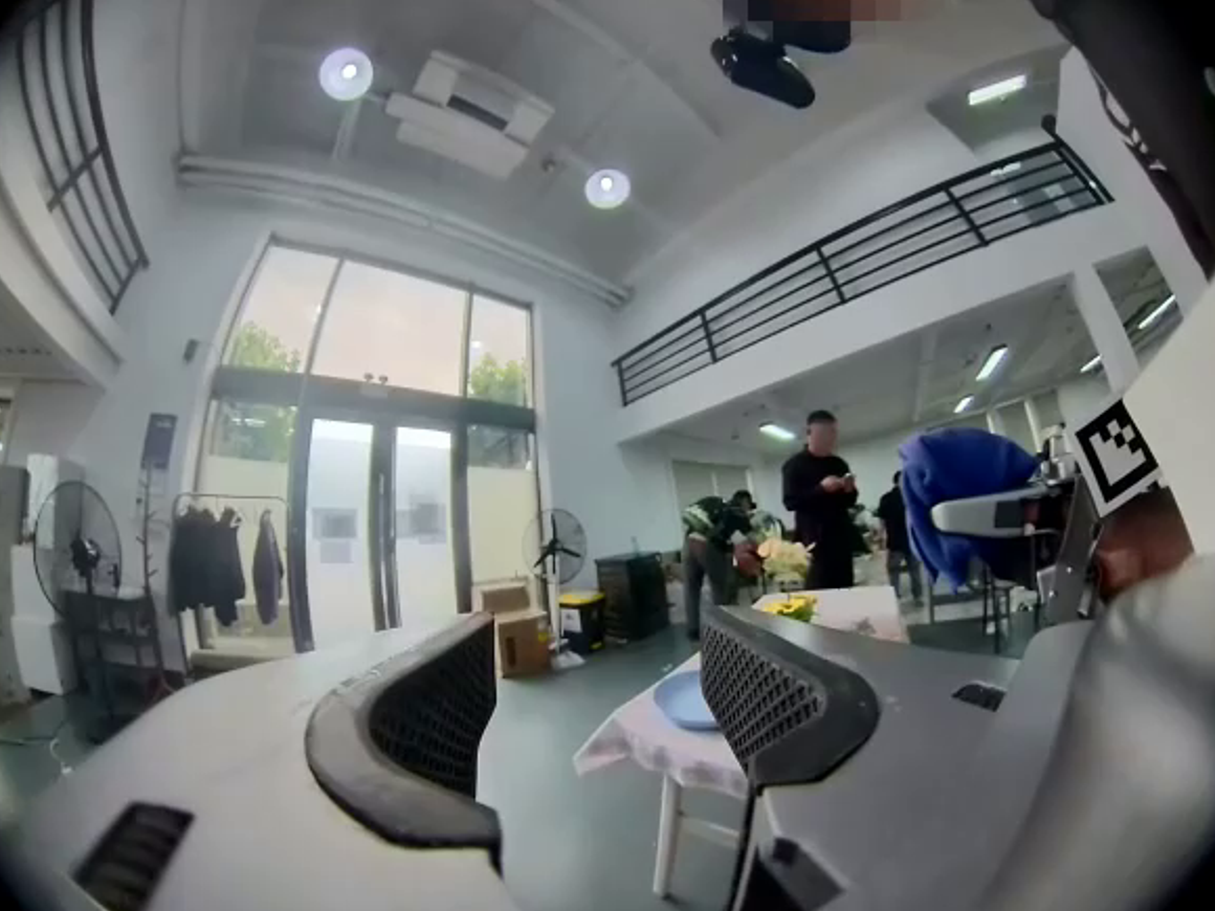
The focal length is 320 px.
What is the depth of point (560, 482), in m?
3.727
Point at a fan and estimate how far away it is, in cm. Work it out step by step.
Pixel: (558, 560)
Edge pixels: (555, 509), (555, 583)
Size in the image = 583 − 509 = 74 px
True size ≈ 77.0 cm
Depth = focal length × true size / size in the image = 320 × 77.0 / 74 = 333.0 cm
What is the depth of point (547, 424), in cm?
380.8
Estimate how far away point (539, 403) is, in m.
3.890
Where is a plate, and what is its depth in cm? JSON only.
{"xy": [679, 696], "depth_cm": 63.3}
